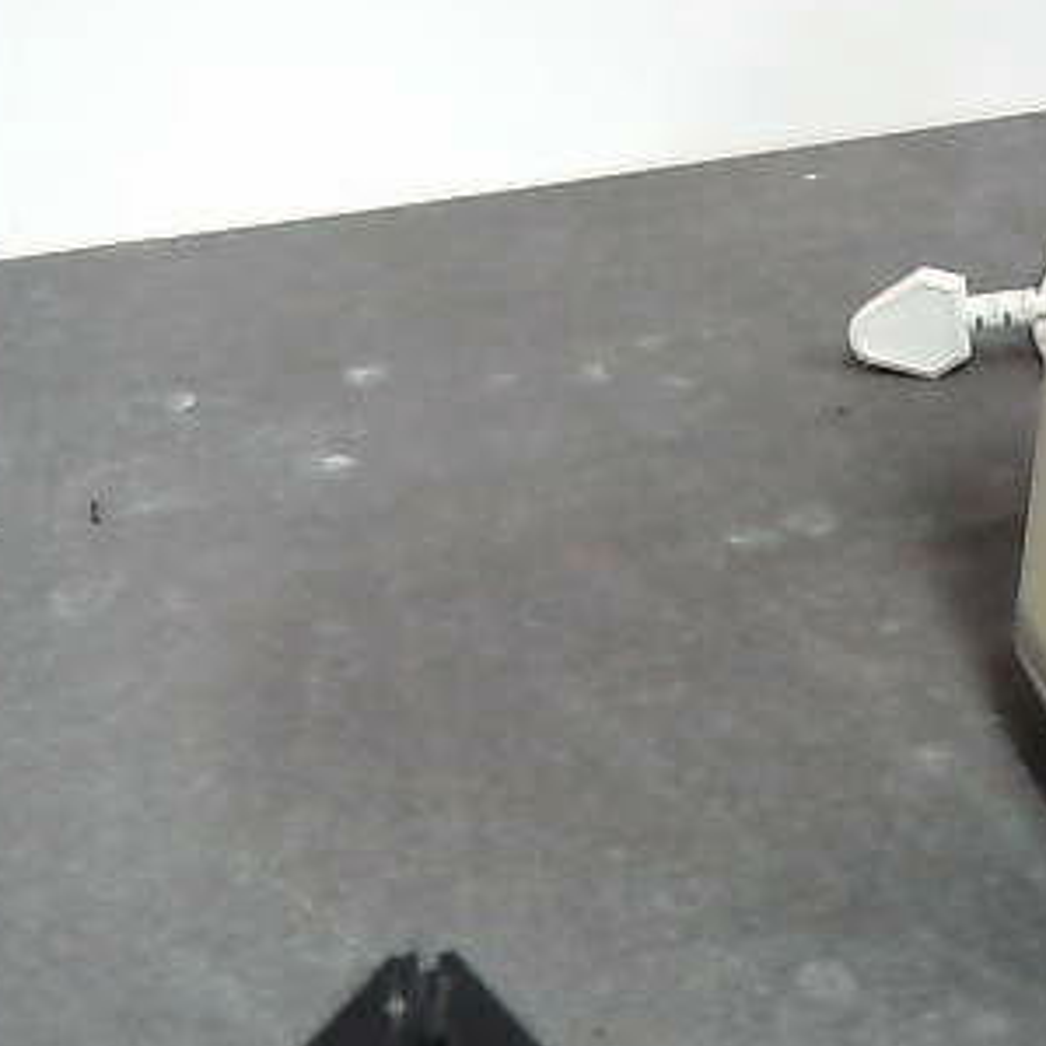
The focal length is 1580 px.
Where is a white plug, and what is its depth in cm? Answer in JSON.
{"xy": [921, 316], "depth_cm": 50.4}
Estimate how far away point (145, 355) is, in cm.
59.1
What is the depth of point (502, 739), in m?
0.366
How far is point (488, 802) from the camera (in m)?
0.346
